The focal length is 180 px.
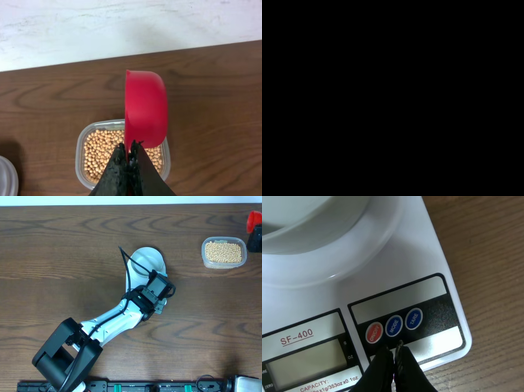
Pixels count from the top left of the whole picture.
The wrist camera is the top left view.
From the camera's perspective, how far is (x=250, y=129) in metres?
0.391

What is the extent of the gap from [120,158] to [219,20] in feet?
1.561

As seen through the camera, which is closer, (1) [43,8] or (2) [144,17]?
(1) [43,8]

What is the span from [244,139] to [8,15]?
1.815 ft

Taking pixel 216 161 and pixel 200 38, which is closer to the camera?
pixel 216 161

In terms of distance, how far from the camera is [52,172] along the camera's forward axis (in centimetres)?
35.7

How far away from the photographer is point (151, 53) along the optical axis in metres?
0.503

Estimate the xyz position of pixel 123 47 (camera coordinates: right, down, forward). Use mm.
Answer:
(-20, -136, 471)

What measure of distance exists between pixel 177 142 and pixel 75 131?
8.94 inches

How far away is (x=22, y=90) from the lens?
45.6 cm

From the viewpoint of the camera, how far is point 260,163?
1.170ft

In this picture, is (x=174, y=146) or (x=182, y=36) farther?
(x=182, y=36)

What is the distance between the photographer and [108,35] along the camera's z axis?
43.1cm

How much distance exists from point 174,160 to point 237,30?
1.256 feet

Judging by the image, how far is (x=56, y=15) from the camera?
364 mm

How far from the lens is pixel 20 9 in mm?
340

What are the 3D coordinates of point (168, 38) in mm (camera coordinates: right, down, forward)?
(98, -156, 468)
